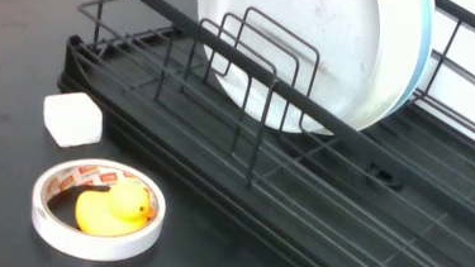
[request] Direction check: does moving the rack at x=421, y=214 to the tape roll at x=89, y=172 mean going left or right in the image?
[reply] left
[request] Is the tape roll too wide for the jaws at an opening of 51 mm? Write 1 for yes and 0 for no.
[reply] 1
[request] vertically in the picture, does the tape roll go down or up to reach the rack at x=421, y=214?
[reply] down
